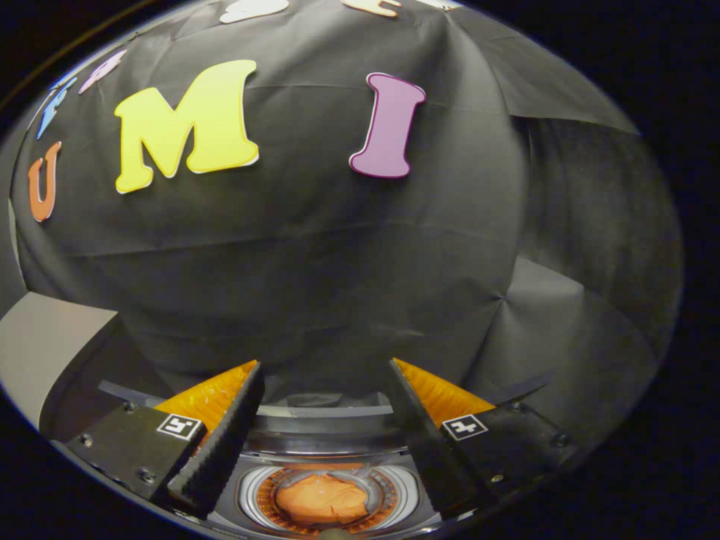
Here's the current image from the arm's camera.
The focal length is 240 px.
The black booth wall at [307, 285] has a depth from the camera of 557mm.
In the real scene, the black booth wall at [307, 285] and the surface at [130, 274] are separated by 488mm, point to point.
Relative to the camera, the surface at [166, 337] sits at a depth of 522mm.
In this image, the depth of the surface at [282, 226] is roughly 474mm.
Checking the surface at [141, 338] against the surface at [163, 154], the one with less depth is the surface at [163, 154].
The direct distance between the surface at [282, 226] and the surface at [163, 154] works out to 329mm.
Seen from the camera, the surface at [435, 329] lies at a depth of 611mm.
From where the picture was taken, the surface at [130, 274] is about 406mm away.
